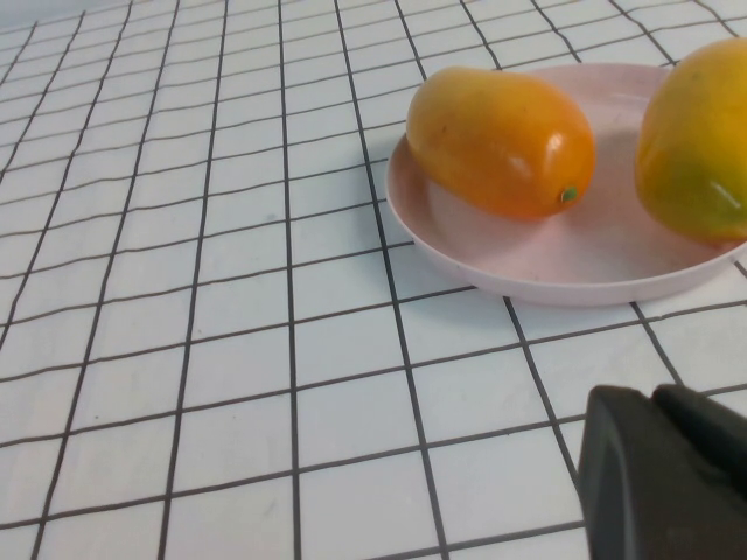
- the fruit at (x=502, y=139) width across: 6.4 centimeters
